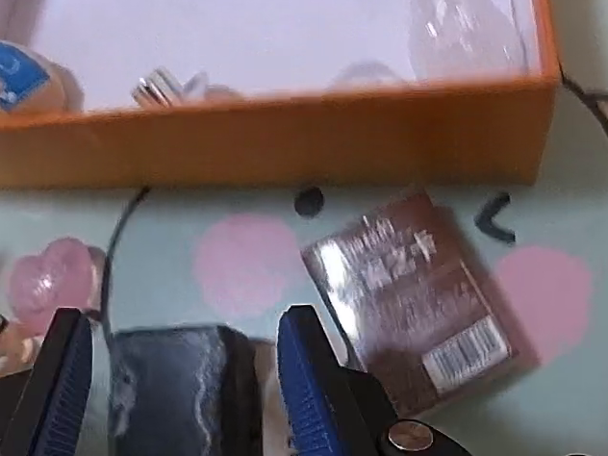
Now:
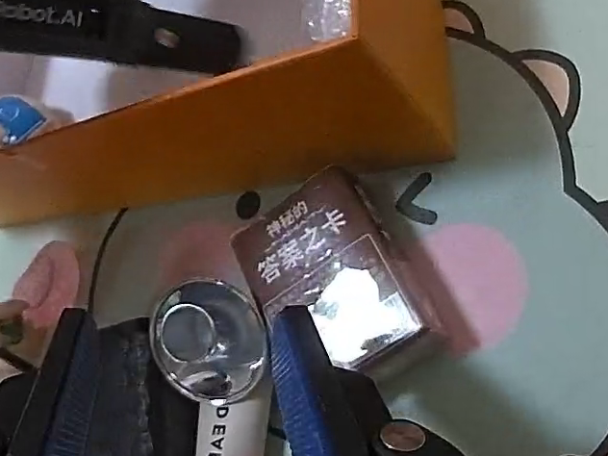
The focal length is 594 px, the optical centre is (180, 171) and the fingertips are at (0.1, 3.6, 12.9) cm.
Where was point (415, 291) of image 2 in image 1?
[501, 316]
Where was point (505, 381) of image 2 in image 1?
[564, 397]
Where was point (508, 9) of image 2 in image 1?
[580, 49]
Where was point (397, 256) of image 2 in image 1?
[483, 279]
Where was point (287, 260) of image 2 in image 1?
[371, 279]
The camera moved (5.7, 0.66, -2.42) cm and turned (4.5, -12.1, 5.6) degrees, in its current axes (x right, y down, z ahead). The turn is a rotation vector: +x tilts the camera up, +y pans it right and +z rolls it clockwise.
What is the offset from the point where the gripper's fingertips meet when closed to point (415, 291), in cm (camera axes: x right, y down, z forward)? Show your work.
Match in image 1: (501, 316)
Lens distortion: too large to triangulate
Depth: about 13.3 cm
Right of the camera: about 5.6 cm
Down from the camera: about 2.9 cm
Offset = (right, down, depth) - fingertips = (5.6, 2.9, 13.3) - (0.1, 3.6, 12.9) = (5.5, -0.7, 0.4) cm
If I closed now, would that point be between the fingertips? no
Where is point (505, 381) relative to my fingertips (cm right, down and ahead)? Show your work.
Match in image 1: (564, 397)
Lens distortion: too large to triangulate
Depth: about 11.9 cm
Right of the camera: about 7.7 cm
Down from the camera: about 5.0 cm
Offset = (right, down, depth) - fingertips = (7.7, 5.0, 11.9) - (0.1, 3.6, 12.9) = (7.6, 1.4, -1.0) cm
If I closed now, would that point be between the fingertips? no
